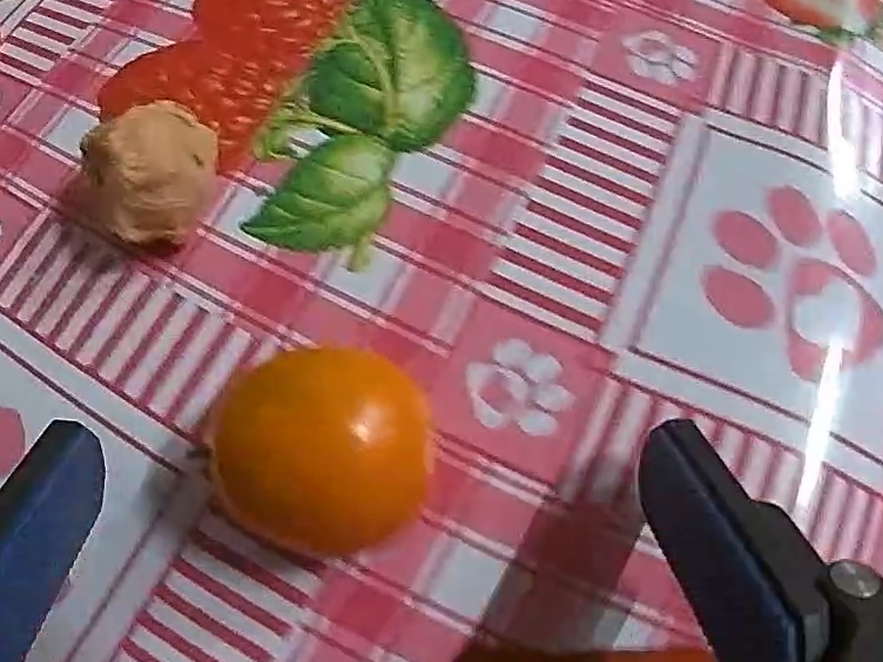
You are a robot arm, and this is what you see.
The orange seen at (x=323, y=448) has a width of 3.6 centimeters.
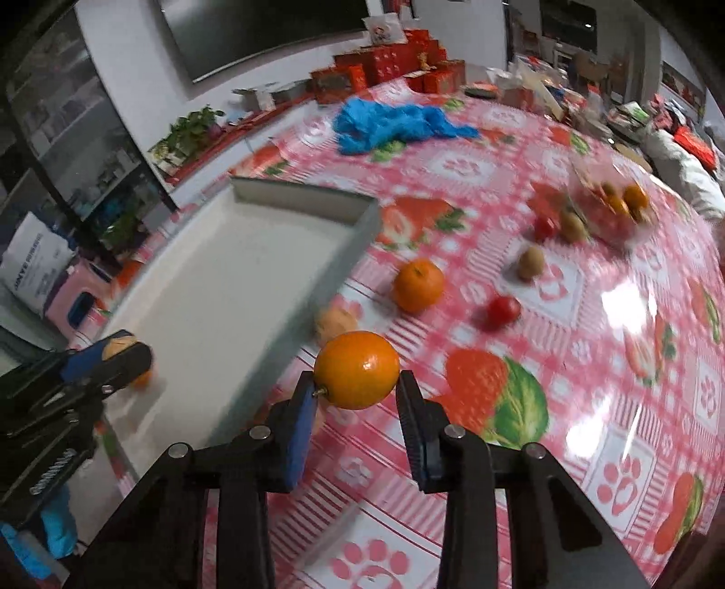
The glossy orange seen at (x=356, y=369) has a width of 3.5 centimeters.
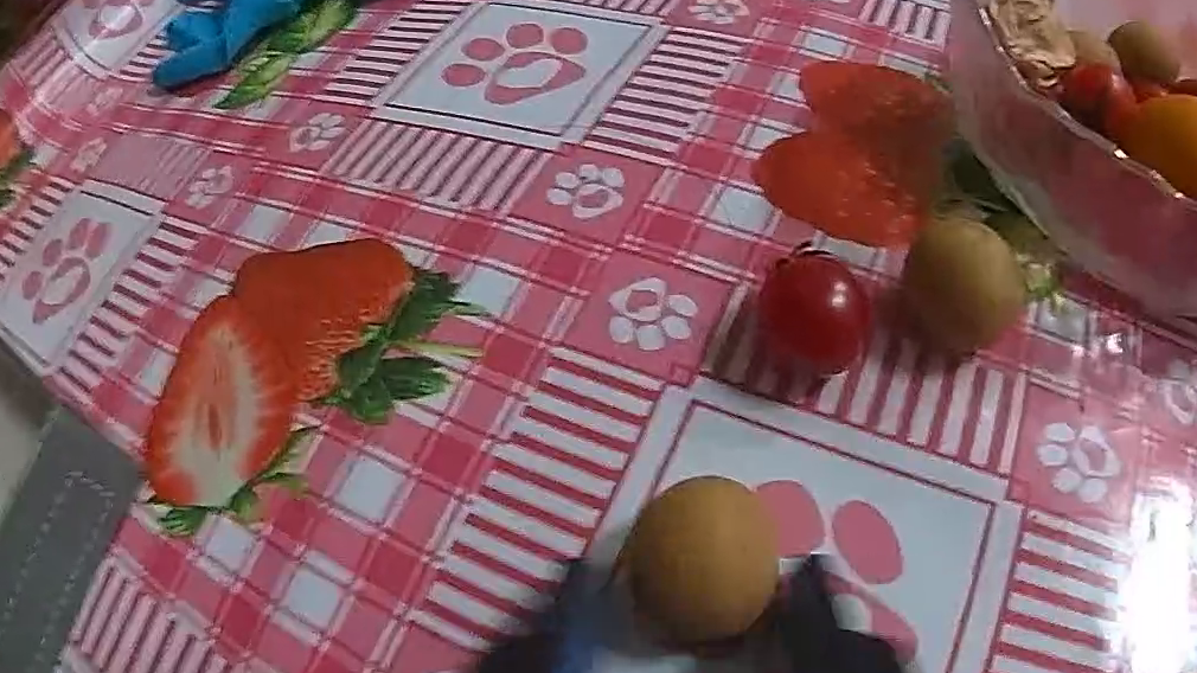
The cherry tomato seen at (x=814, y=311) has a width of 2.3 centimeters.
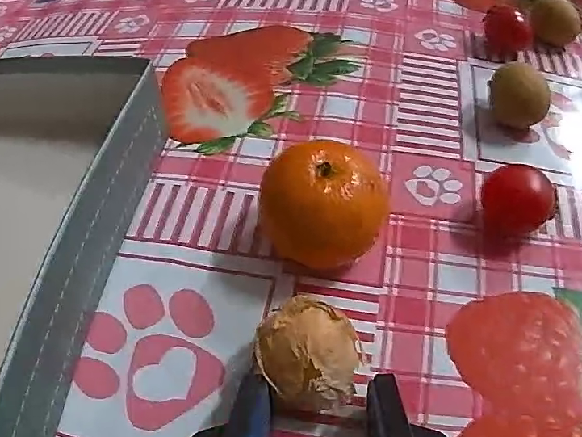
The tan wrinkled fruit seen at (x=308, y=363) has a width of 2.7 centimeters.
